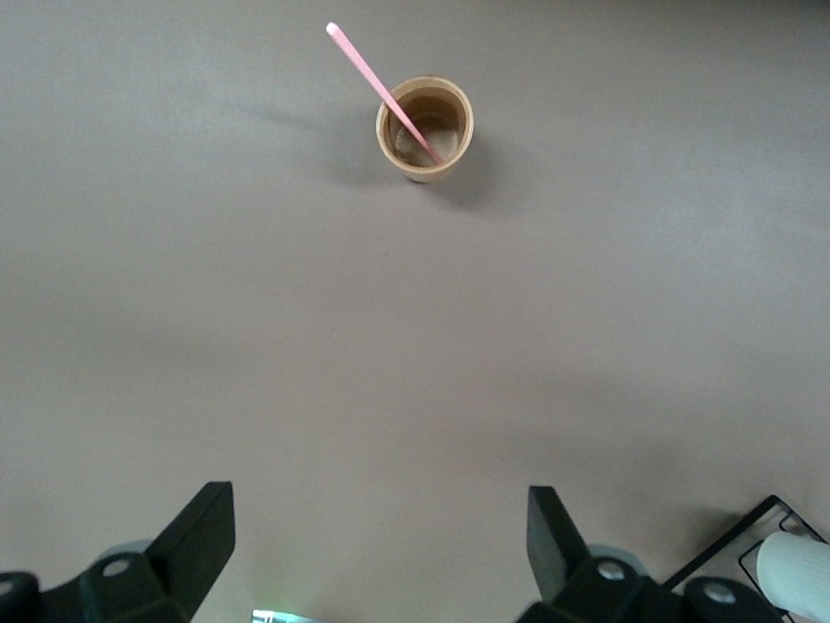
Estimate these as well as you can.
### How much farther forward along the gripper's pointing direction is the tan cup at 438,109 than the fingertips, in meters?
0.353 meters

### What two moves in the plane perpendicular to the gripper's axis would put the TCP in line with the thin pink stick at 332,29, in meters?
0.044 meters left / 0.228 meters up

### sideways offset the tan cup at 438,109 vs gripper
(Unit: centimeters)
3.4 centimeters right

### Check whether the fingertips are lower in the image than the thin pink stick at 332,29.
yes

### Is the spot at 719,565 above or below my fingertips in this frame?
below

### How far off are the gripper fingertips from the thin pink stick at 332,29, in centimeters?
30.3 centimeters

